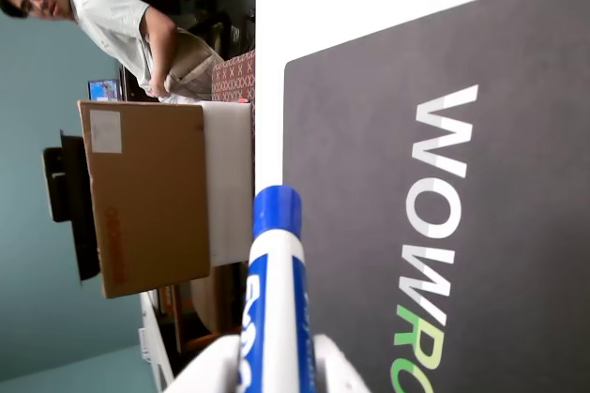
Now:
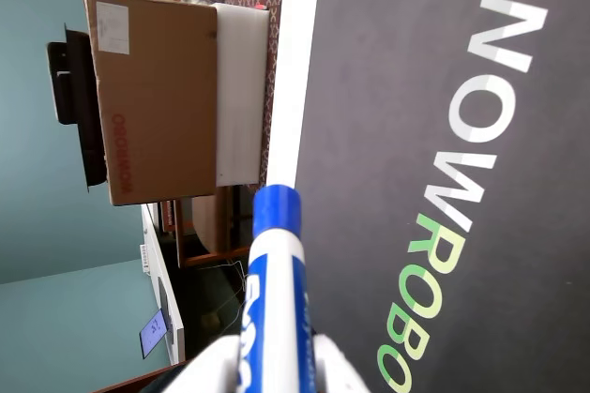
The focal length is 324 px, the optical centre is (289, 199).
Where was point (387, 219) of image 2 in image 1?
[370, 310]
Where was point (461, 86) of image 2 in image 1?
[412, 187]
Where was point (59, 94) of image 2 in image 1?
[54, 194]
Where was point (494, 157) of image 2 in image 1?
[453, 252]
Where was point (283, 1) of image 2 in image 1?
[256, 105]
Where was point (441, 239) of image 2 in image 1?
[422, 332]
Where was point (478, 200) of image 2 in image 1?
[448, 294]
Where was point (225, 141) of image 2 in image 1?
[217, 221]
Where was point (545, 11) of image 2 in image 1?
[470, 126]
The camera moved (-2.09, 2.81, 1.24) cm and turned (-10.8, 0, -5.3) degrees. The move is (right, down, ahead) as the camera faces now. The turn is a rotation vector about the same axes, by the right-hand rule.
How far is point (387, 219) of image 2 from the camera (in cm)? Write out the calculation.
Same point in image 1: (370, 310)
Lens distortion: small
Corrected for the turn = (370, 310) rotated by (10.8, 0, 5.3) degrees = (359, 252)
Shift in y = 252 - 219 = 33 px
Pixels from centre = 252 - 199 = 53 px
Depth = (focal length · move down - pixels from centre · move ahead) / shift = (324 · 2.81 - 53 · 1.24) / 33 = (910.44 - 65.72) / 33 = 844.72 / 33 = 25.6 cm
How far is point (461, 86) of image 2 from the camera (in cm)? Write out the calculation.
Same point in image 1: (412, 187)
Lens distortion: small
Corrected for the turn = (412, 187) rotated by (10.8, 0, 5.3) degrees = (418, 137)
Shift in y = 137 - 86 = 51 px
Pixels from centre = 137 - 199 = -62 px
Depth = (focal length · move down - pixels from centre · move ahead) / shift = (324 · 2.81 - (-62) · 1.24) / 51 = (910.44 - (-76.88)) / 51 = 987.32 / 51 = 19.4 cm
